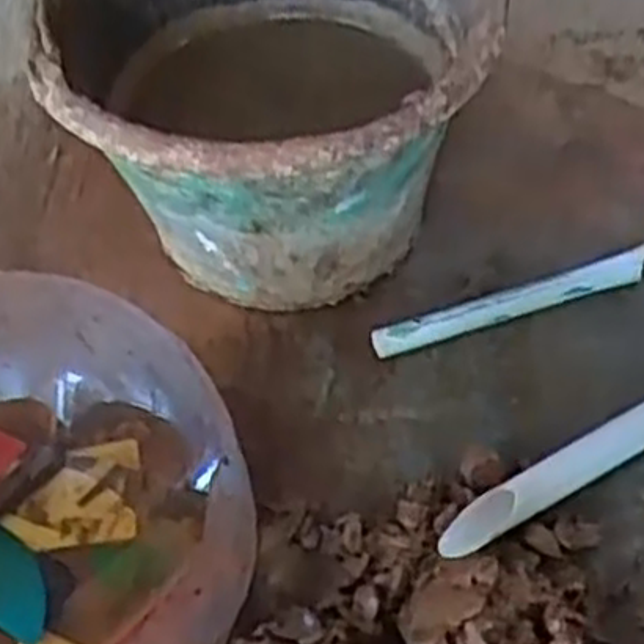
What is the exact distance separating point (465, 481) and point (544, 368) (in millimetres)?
89

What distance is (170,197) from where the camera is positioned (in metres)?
0.617

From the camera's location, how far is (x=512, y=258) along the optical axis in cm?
70.5

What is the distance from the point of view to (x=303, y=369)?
671 millimetres

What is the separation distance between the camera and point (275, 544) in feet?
1.939

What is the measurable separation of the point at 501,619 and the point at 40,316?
279mm

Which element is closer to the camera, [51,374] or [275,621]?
[275,621]

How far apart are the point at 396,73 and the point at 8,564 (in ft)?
1.228

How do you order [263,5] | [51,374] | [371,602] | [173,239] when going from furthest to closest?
[263,5] → [173,239] → [51,374] → [371,602]

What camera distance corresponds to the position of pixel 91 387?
0.615 m

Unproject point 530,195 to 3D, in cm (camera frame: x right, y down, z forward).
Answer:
(13.2, -7.9, 72.3)

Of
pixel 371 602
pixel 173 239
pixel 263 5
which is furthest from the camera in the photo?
pixel 263 5

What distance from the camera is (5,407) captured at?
24.70 inches

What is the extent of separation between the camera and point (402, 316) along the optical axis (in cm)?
67.8

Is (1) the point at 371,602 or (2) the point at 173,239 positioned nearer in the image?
(1) the point at 371,602

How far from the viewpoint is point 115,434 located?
618 mm

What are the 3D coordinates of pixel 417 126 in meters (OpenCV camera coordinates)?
(0.046, -0.093, 0.554)

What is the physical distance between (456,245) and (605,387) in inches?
5.24

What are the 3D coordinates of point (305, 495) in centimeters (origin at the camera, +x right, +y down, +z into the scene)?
(-0.9, 9.5, 60.9)

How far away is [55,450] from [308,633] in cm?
16.9

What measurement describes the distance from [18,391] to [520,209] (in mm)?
327

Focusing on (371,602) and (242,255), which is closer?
(371,602)

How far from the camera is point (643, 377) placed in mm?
628
